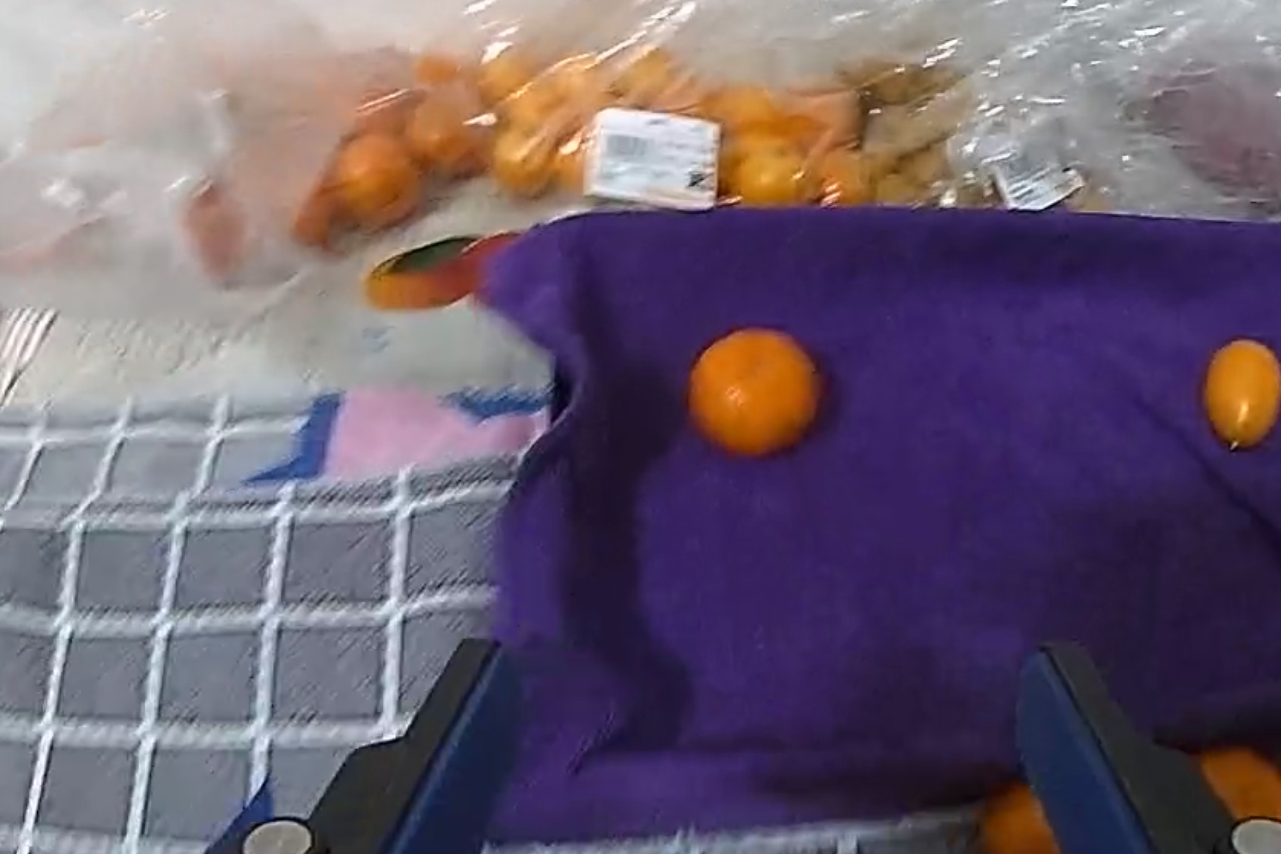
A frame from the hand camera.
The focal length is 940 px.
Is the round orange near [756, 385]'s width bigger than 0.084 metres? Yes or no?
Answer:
No.
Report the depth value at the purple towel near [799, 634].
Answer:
0.271 metres.
